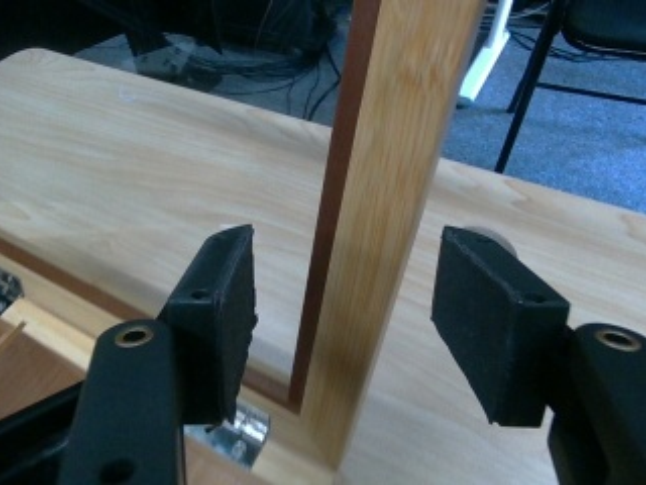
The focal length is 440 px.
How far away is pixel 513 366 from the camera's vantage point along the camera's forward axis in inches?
2.95

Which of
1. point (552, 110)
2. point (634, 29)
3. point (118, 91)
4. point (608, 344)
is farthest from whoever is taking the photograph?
point (552, 110)

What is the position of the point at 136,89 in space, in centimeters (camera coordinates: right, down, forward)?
(-19.1, -15.6, 43.7)

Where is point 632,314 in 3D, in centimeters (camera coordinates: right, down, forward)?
(18.4, 4.3, 26.9)

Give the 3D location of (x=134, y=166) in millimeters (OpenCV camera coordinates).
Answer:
(-160, -64, 363)

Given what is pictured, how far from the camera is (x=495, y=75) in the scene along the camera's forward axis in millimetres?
1501

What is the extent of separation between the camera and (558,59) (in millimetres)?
1541

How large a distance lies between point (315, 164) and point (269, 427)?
24.0cm

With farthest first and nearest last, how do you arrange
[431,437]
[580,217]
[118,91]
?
[118,91] > [580,217] > [431,437]

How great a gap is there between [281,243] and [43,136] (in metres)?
0.265

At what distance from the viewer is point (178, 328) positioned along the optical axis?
0.071 m

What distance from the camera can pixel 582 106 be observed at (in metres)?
1.376

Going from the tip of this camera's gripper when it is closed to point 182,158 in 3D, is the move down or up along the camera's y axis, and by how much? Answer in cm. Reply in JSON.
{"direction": "up", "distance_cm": 7.8}

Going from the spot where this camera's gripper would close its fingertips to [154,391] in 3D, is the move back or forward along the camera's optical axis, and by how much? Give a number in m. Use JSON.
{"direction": "back", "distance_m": 0.058}

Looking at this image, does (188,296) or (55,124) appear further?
(55,124)

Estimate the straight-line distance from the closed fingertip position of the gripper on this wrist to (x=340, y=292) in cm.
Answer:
1.4

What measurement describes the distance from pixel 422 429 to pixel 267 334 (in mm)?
101

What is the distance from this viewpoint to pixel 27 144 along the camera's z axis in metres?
0.385

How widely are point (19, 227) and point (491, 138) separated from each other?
4.102 feet

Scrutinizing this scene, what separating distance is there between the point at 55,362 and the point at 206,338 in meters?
0.185

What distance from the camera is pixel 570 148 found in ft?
4.130

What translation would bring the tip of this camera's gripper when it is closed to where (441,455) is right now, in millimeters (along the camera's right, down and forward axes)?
(55, 100, 109)

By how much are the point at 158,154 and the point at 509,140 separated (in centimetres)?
91.8

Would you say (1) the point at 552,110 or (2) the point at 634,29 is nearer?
(2) the point at 634,29

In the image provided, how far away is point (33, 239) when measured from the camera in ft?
1.029

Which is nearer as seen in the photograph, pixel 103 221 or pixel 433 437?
pixel 433 437

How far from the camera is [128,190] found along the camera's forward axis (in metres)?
0.344
